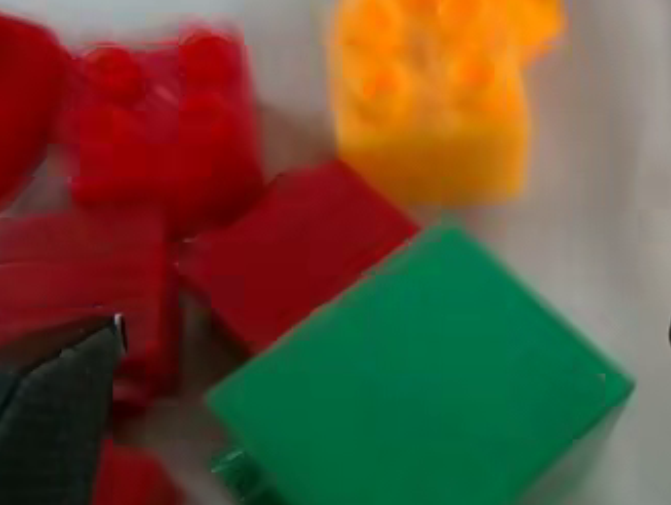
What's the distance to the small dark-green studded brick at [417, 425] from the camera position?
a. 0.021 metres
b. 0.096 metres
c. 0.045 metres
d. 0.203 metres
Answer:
b.
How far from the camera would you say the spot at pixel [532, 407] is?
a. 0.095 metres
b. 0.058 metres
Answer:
a.
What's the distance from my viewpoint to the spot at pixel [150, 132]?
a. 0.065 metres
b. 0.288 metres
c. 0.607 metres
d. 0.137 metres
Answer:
d.
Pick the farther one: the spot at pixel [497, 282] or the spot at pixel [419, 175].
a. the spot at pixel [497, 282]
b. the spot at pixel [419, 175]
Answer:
b.
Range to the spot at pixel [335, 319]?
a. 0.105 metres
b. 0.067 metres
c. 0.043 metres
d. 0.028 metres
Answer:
a.
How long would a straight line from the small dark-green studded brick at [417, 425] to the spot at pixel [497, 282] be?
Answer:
0.023 metres
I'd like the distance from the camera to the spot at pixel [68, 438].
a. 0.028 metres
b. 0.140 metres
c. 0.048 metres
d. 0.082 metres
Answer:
d.
